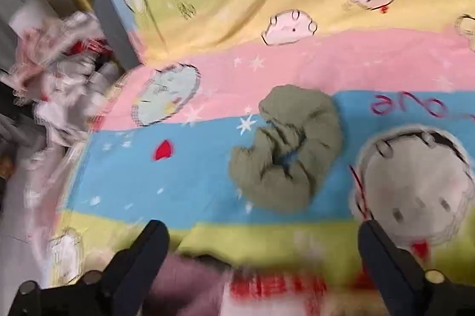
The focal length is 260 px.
What would you say the width of the olive-green cloth is? No need to be exact. Don't use digits.
Answer: Seven centimetres.
I need the length of the olive-green cloth. No need to be exact. Don't use digits.
Answer: Ten centimetres.
Find the depth of the olive-green cloth. No need to be exact. Don't use digits.
Answer: Twenty centimetres.
